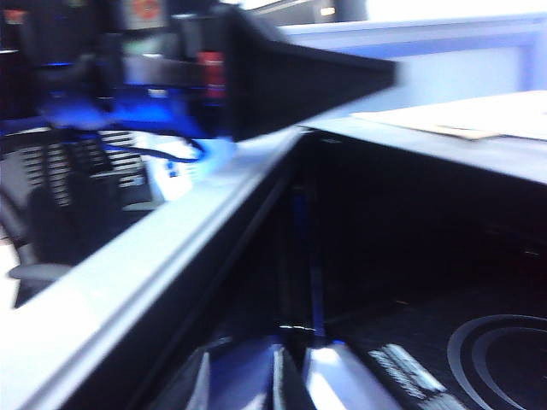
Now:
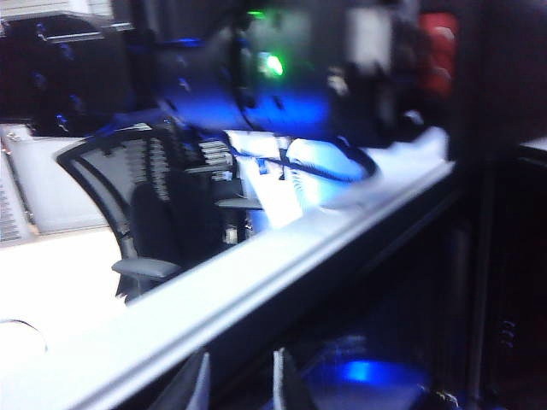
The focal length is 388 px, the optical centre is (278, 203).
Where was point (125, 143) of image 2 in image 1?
[20, 147]
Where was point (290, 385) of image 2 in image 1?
on the gripper
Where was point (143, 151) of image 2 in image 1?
[40, 156]
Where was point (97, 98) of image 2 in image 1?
out of view
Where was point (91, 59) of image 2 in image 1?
out of view
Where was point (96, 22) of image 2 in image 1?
out of view
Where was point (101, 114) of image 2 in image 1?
out of view
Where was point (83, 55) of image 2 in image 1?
out of view
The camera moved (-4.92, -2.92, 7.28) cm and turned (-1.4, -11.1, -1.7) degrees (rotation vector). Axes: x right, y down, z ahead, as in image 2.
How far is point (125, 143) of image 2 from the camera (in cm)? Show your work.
In image 1: (20, 147)
Lens distortion: small
With the camera's turn undone = (20, 147) rotated by (1.4, 11.1, 1.7) degrees = (118, 137)
Shift in x = 118 - 125 = -7 px, too small to triangulate
Depth ≈ 122.3 cm
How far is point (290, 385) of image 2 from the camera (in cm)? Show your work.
In image 1: it moves with the camera, so can't triangulate
Depth ≈ 8.1 cm
